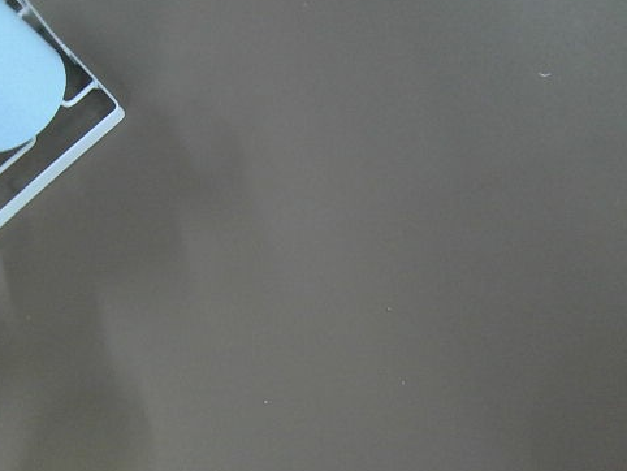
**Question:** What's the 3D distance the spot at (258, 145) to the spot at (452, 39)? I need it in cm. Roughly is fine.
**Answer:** Around 16 cm, point to point.

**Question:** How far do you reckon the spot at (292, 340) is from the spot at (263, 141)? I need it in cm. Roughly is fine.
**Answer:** It comes to 14 cm.

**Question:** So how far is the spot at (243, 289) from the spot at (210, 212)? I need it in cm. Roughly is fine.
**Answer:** Best guess: 6 cm.

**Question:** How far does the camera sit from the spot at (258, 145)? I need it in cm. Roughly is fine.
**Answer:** Roughly 42 cm.

